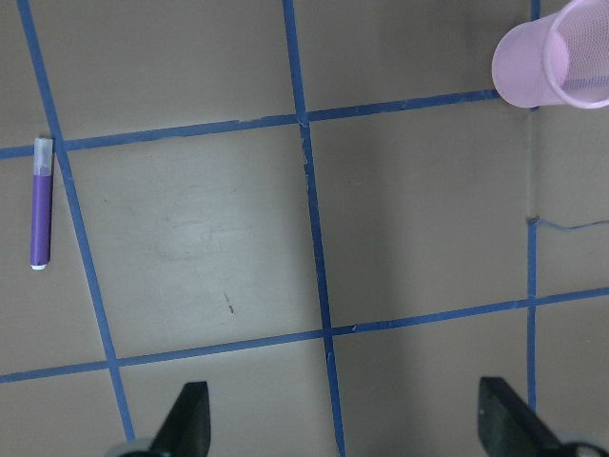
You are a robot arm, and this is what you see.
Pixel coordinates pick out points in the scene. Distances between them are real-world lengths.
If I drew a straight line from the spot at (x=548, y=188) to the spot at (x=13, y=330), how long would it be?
approximately 0.60 m
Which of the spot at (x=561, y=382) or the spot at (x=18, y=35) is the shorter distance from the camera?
the spot at (x=18, y=35)
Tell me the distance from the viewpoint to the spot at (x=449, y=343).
approximately 0.52 m
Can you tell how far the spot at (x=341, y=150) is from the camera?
approximately 0.46 m
